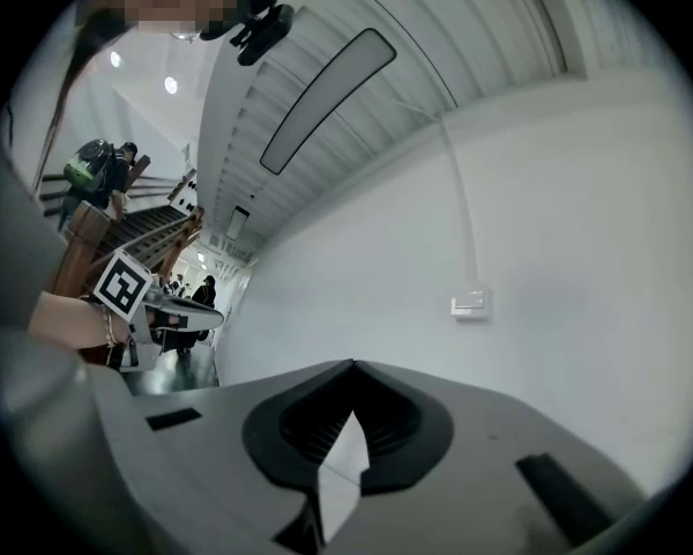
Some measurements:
Please tell me whether the spot at pixel 402,158 or the spot at pixel 431,241 is farther from the camera. Reply in plain English.
=> Farther: the spot at pixel 402,158
Say how far the spot at pixel 256,346 is from the spot at pixel 288,325. (in millimetres) Reply in plain English.
=> Looks like 564mm.
How far back from the lens is the spot at pixel 385,278, in millimetres? Reply in plain English.
=> I'd estimate 650mm.
The spot at pixel 375,302 is how far from the camera, in millimetres? Reply in plain English.
=> The depth is 633mm.
Find the difference in distance from the camera, the spot at pixel 266,242 versus the spot at pixel 288,325. (in millimetres) Reply in plain English.
=> Looks like 2081mm.
Please estimate how far the spot at pixel 402,158 lies from the spot at pixel 266,242. (in millimetres) Reply in plain English.
=> About 2927mm apart.
Between the spot at pixel 431,241 and the spot at pixel 385,278, what's the distance, in millimetres? Reply in plain English.
=> Around 216mm.
Are the camera and the spot at pixel 256,346 separated by more than 1900mm? (Y/N)
=> N
